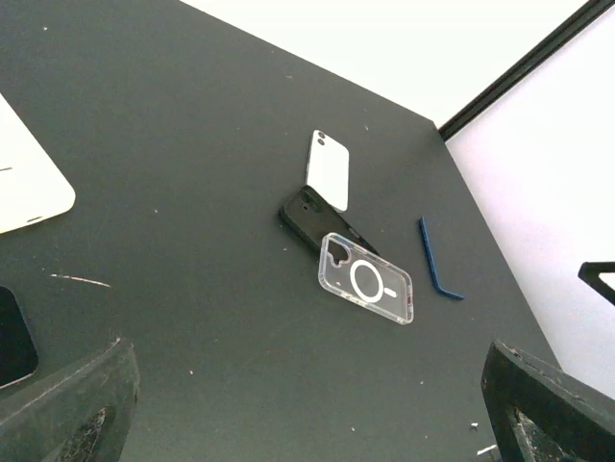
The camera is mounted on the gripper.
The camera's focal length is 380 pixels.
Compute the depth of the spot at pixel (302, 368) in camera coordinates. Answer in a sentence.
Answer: The depth is 14.7 inches.
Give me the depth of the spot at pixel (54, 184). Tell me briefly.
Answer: Around 12.3 inches.
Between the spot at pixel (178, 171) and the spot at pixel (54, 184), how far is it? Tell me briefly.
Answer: Around 4.8 inches.
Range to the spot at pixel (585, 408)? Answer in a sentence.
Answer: The spot at pixel (585, 408) sits about 2.4 inches away.
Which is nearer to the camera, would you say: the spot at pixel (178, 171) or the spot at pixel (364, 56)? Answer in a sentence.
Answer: Pretty sure it's the spot at pixel (178, 171).
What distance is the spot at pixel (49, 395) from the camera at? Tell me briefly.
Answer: Roughly 2.6 inches from the viewpoint.
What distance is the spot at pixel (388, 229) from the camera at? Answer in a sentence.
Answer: It's roughly 23.2 inches from the lens.
